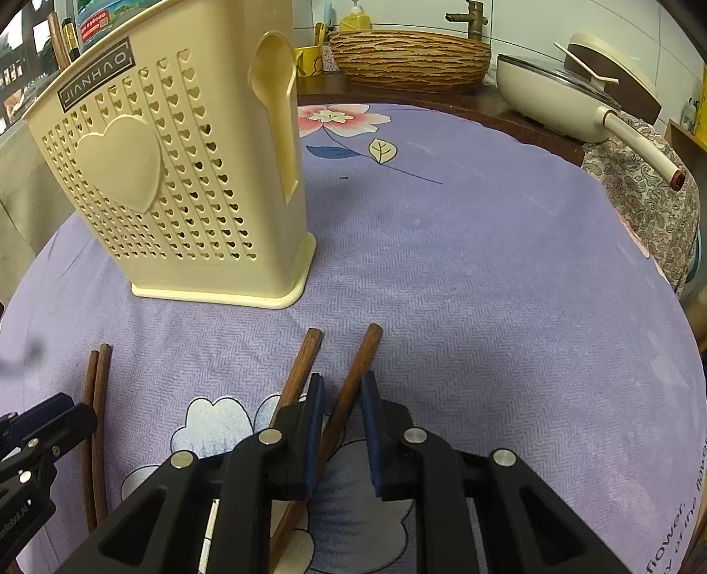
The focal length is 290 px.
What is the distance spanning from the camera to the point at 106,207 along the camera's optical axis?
0.345 feet

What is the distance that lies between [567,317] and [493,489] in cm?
12.5

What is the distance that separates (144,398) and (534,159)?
0.41 metres

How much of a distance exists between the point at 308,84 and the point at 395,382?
75.9cm

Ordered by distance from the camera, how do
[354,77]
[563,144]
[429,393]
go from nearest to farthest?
[429,393]
[563,144]
[354,77]

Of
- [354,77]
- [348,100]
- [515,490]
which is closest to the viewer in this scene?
[515,490]

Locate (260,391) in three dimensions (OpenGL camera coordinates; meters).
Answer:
(-0.043, -0.048, -0.124)

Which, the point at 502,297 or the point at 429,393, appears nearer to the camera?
the point at 429,393

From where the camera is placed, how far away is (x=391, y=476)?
64 millimetres

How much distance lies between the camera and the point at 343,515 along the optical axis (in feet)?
0.29

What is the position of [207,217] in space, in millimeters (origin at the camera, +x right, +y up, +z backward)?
(-62, 31, -112)

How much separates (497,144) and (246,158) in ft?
1.05

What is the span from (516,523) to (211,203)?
14.2cm

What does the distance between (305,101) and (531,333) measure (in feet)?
2.01

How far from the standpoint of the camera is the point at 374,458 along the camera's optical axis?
2.79 inches

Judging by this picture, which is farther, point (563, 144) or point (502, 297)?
point (563, 144)

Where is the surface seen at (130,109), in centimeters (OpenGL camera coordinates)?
(-7.8, 6.6, -6.6)

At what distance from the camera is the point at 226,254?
0.13m

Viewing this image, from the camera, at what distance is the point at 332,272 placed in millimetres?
170

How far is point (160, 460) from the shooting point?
9.9 cm

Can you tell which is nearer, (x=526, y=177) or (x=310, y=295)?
(x=310, y=295)

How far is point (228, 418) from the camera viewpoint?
115 millimetres

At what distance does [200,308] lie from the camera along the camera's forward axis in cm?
15.7
